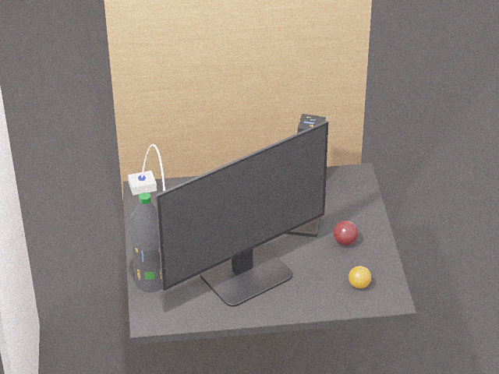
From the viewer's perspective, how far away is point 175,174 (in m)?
4.033

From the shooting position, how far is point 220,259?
3332 millimetres

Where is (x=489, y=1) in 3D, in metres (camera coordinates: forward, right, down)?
(5.694, 1.105, -0.857)

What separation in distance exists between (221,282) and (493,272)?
1.299 m

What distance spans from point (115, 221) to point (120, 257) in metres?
0.195

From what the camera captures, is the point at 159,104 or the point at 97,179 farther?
the point at 97,179

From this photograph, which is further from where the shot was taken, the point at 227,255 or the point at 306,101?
the point at 306,101

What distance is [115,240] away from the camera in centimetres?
445.4

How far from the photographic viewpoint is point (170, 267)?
3.229 meters

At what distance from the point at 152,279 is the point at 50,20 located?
8.271 feet

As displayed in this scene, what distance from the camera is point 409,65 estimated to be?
17.369ft

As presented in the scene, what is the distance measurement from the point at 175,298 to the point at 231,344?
73.0cm

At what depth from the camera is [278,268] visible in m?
3.451

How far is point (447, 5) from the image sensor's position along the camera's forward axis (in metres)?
5.670

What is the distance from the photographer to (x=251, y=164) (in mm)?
3196

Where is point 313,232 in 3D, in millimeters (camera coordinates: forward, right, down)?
(3562, 185, 131)

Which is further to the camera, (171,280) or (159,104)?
(159,104)
